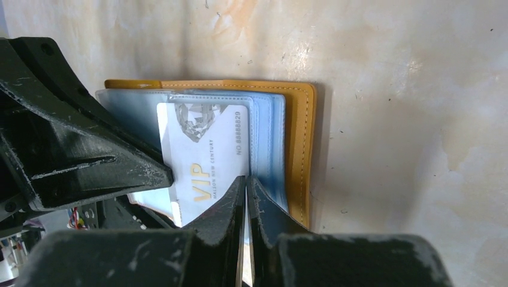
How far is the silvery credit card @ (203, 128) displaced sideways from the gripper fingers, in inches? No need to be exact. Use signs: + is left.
+1
